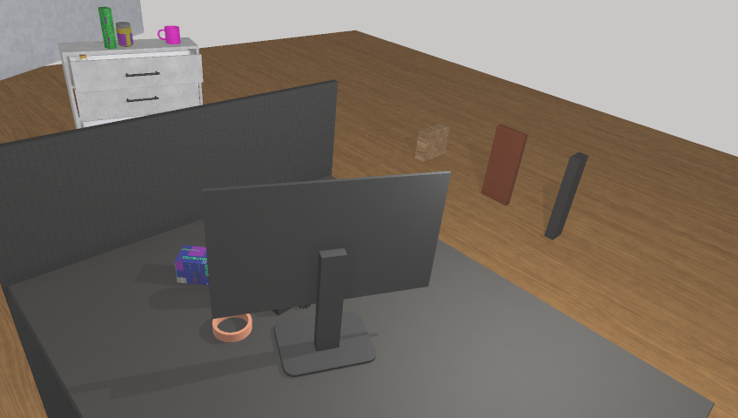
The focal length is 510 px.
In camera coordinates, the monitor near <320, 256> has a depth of 41.7 inches.
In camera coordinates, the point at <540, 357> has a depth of 49.4 inches.
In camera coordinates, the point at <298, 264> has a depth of 42.3 inches.
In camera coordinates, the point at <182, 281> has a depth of 53.5 inches.
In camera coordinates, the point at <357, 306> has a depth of 53.1 inches.
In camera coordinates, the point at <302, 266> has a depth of 42.5 inches.
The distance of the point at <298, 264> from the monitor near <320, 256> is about 2.1 inches.
